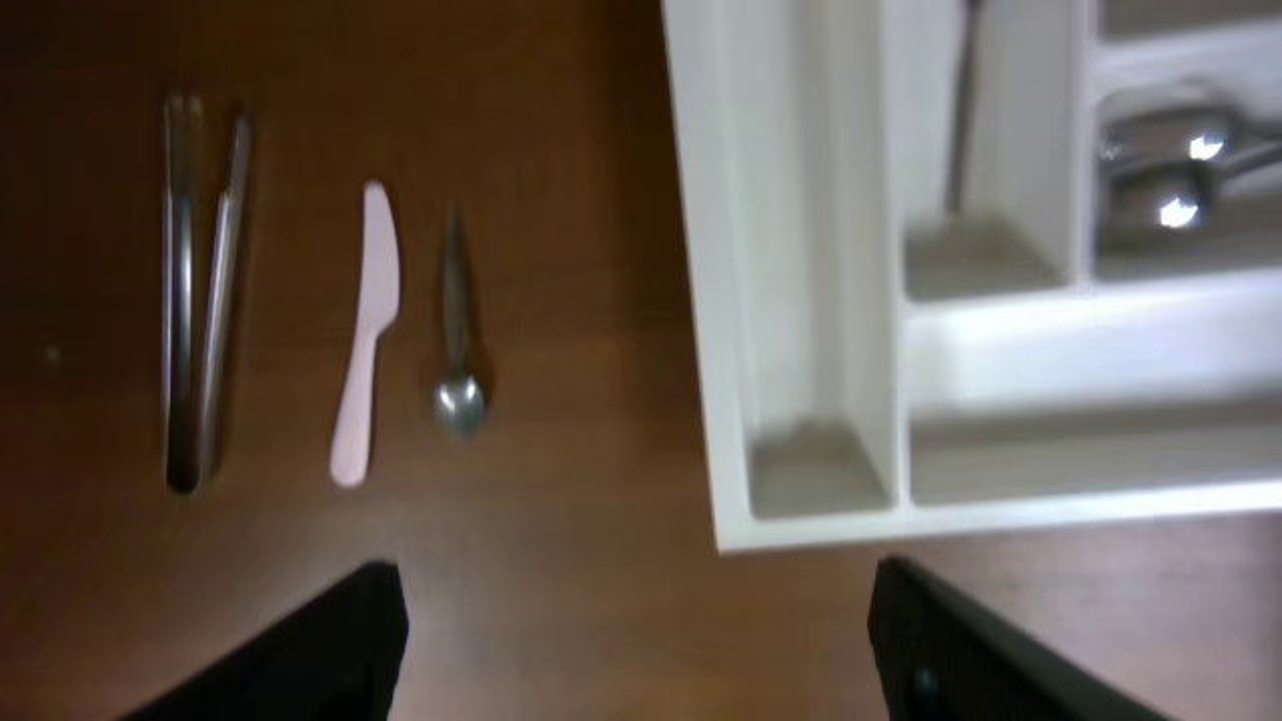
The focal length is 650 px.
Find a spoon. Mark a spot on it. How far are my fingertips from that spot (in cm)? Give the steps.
Where the fingertips would meet: pixel (637, 592), depth ≈ 9.5 cm
Spoon: pixel (455, 393), depth ≈ 37.7 cm
Forward = object depth - fingertip depth = 37.7 - 9.5 = 28.2 cm
Right of the fingertips ≈ -10.8 cm
Down from the fingertips ≈ -1.6 cm
Straight-line distance = sqrt(forward^2 + right^2 + down^2) = sqrt(28.2^2 + (-10.8)^2 + (-1.6)^2) = 30.2 cm
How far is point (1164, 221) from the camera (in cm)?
31.8
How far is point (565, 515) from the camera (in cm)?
39.1
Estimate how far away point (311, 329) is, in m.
0.378
